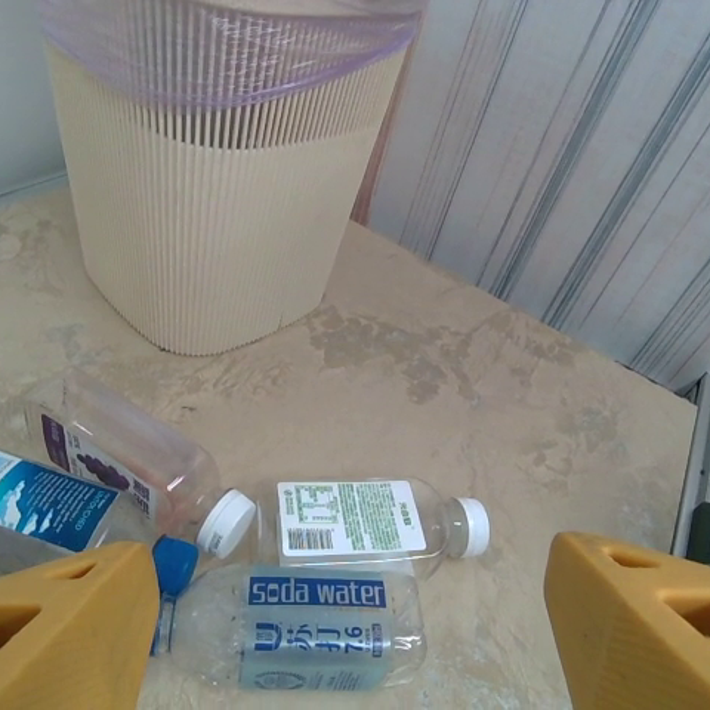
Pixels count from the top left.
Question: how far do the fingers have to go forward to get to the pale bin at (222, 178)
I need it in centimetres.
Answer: approximately 32.0 centimetres

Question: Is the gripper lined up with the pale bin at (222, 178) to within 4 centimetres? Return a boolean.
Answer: false

